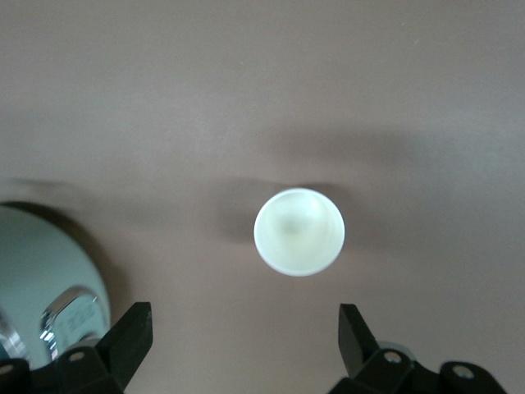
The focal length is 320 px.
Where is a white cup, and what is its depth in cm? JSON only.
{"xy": [299, 225], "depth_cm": 35.4}
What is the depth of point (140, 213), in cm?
36.2
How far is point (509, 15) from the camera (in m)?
0.309
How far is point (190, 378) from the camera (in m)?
0.400
